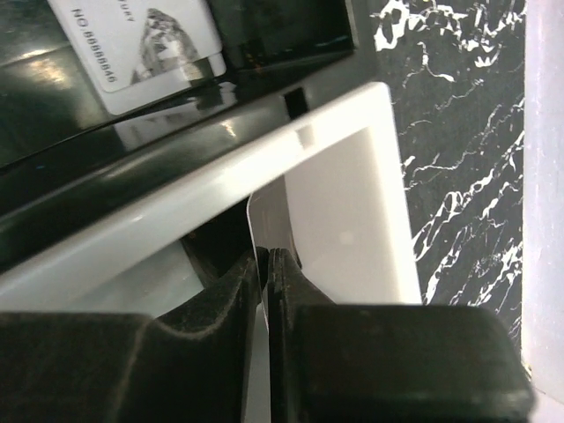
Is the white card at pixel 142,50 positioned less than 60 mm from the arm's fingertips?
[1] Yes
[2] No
2
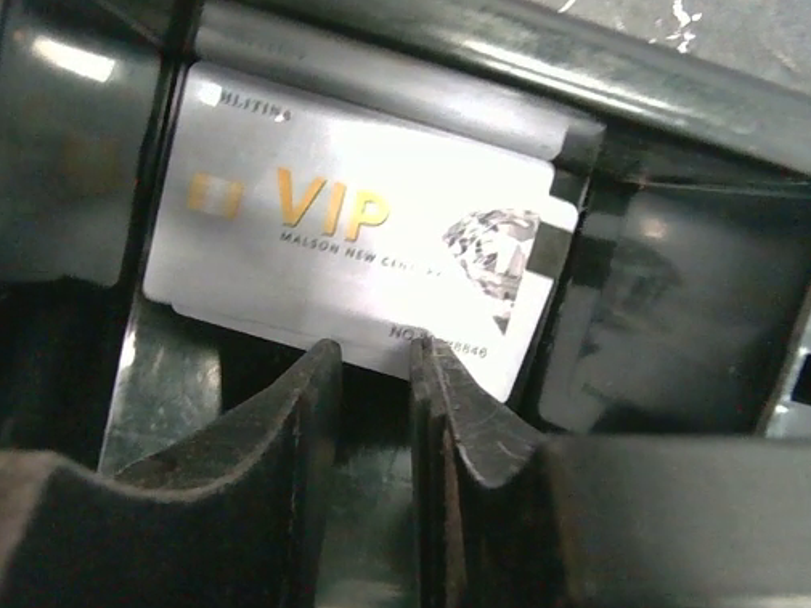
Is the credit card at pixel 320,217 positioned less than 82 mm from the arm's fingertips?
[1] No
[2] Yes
2
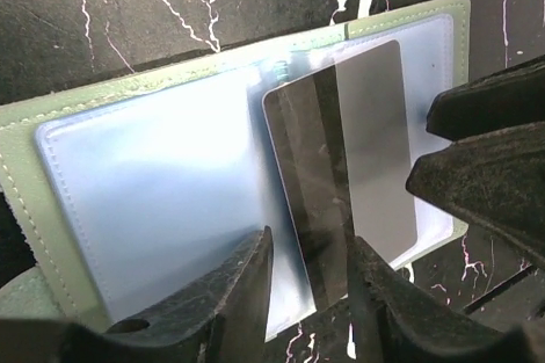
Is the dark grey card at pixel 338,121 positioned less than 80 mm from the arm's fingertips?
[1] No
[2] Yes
2
